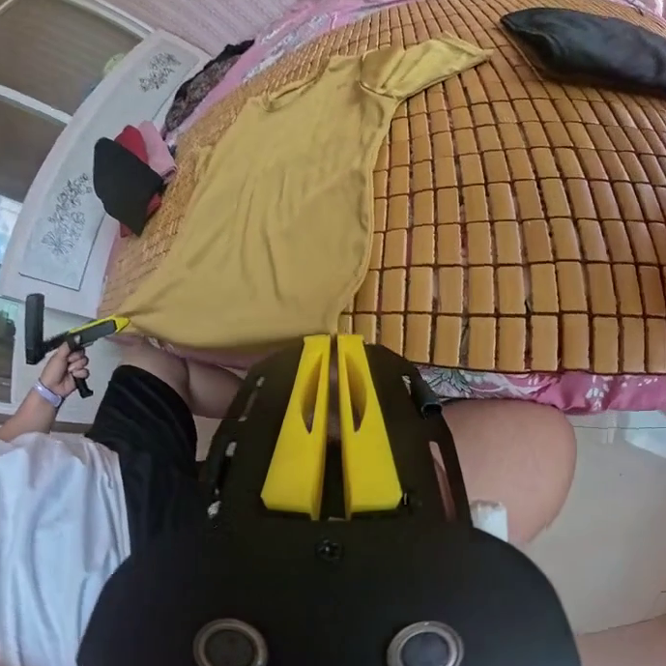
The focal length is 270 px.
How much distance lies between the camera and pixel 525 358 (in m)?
0.146

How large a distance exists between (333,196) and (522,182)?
0.175 metres

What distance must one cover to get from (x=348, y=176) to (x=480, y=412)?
0.246 metres

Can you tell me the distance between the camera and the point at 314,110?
320 mm

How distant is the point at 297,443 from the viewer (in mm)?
70

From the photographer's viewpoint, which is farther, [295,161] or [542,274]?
[295,161]

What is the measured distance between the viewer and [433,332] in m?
0.184

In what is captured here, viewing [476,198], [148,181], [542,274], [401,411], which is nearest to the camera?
[401,411]

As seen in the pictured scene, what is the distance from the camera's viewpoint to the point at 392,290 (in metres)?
0.202

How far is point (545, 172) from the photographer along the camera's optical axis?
149mm

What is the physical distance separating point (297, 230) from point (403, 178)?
12.0cm

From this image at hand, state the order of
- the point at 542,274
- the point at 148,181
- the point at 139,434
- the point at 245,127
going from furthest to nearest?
1. the point at 148,181
2. the point at 245,127
3. the point at 139,434
4. the point at 542,274

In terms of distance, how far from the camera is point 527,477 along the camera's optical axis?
0.126m

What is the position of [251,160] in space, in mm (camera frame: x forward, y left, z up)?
(372, 129, 274)

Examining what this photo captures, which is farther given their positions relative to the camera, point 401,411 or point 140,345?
point 140,345

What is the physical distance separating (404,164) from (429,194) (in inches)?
1.88

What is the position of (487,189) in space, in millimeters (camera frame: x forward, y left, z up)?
(175, -120, 111)

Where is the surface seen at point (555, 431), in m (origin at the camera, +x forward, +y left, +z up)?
(0.140, -0.151, -0.066)

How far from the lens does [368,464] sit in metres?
0.065

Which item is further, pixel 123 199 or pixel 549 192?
pixel 123 199

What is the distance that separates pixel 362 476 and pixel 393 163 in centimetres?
26.1

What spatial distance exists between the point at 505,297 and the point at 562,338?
0.047m

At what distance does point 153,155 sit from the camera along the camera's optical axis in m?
0.580
